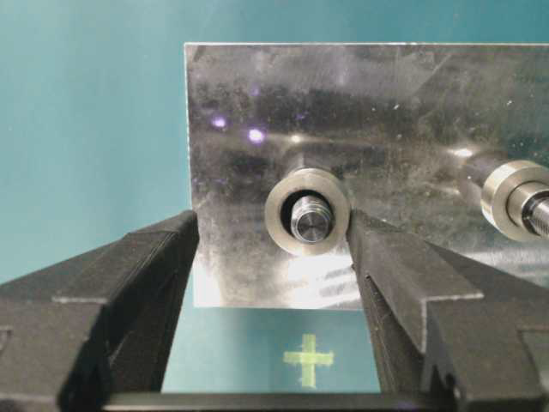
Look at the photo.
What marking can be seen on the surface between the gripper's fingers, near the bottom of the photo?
There is a cross, like a plus sign, on the surface.
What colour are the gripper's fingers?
The gripper's fingers are dark grey or black.
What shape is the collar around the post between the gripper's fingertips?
A round ring
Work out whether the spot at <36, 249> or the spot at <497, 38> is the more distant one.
The spot at <36, 249>.
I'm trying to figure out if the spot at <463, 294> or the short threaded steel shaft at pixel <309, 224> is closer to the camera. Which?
The spot at <463, 294>.
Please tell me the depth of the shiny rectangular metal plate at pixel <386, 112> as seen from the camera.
198 millimeters.
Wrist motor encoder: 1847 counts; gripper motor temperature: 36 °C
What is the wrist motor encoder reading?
1847 counts
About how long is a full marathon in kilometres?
About 42 kilometres
